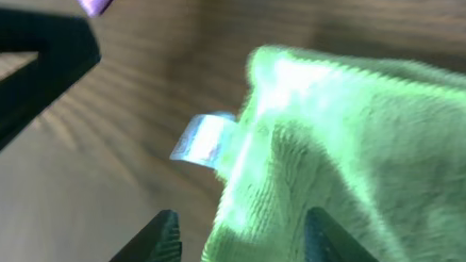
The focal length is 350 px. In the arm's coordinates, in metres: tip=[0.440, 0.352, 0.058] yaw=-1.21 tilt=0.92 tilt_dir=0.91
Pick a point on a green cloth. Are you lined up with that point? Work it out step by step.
Green cloth: at (430, 151)
Going straight down, the gripper lands at: (279, 233)
Error right in the picture ≈ 0.048 m
Error up in the picture ≈ 0.022 m
Picture right, in the arm's axes = (cos(yaw), sin(yaw)) = (cos(-1.21), sin(-1.21)) = (0.353, -0.936)
Picture up, in the arm's axes = (-sin(yaw), cos(yaw)) = (0.936, 0.353)
Move = error right * picture right + error up * picture up = 0.048 * (0.353, -0.936) + 0.022 * (0.936, 0.353) = (0.038, -0.037) m
Target = tip + move = (0.440, 0.352) + (0.038, -0.037) = (0.478, 0.315) m
Distance to move = sqrt(0.038^2 + (-0.037)^2) = 0.053 m
Lined up (within 0.02 m)? 0.053 >= 0.02, so no
